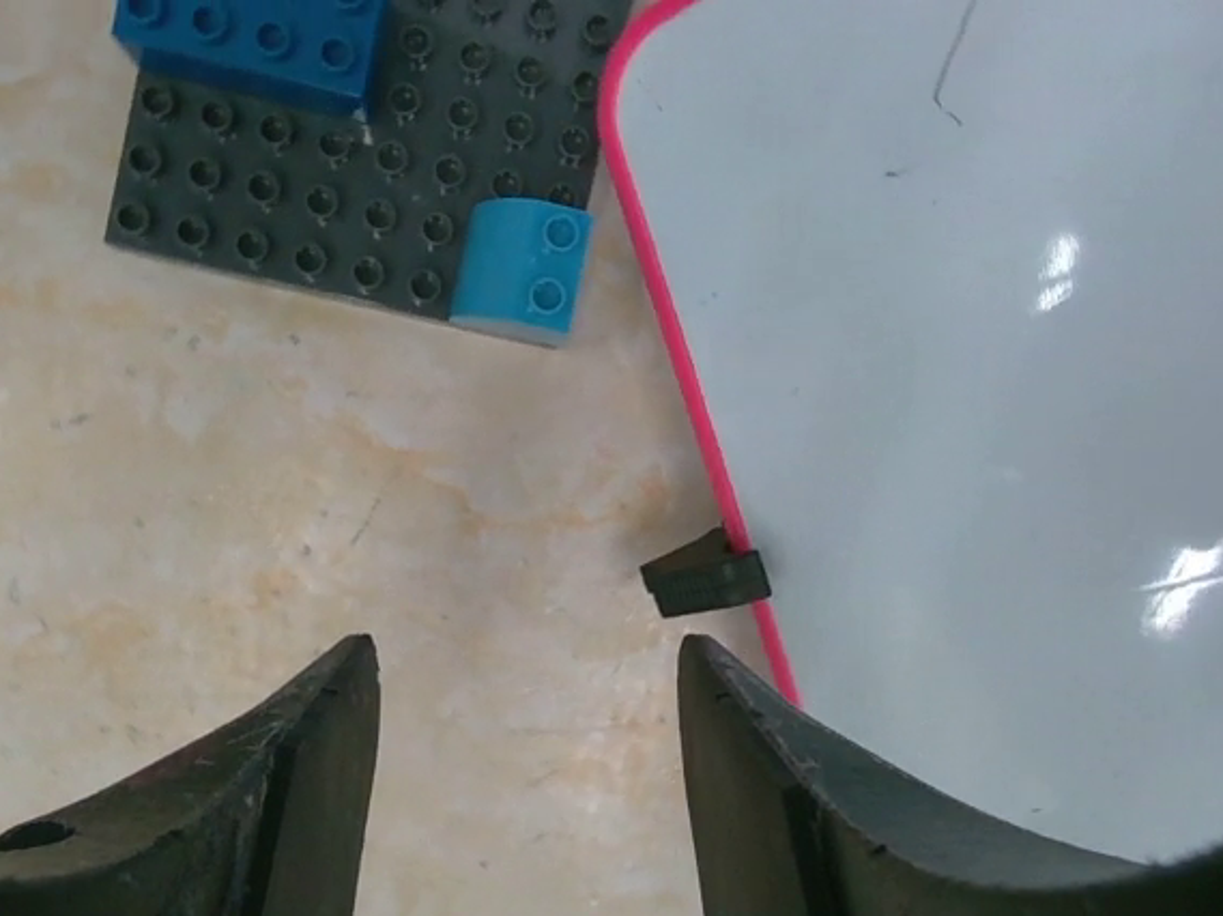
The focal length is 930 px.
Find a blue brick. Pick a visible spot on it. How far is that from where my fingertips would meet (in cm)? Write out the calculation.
Where the fingertips would meet: pixel (530, 651), depth ≈ 14.9 cm
Blue brick: pixel (284, 52), depth ≈ 23.4 cm
Ahead = object depth − fingertip depth = 23.4 − 14.9 = 8.5 cm
Right of the fingertips ≈ -6.5 cm
Down from the fingertips ≈ -14.0 cm
Total distance = √(ahead² + right² + down²) = √(8.5² + (-6.5)² + (-14.0)²) = 17.6 cm
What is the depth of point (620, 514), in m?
0.280
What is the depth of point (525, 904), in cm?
28.4
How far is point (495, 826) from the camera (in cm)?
28.2
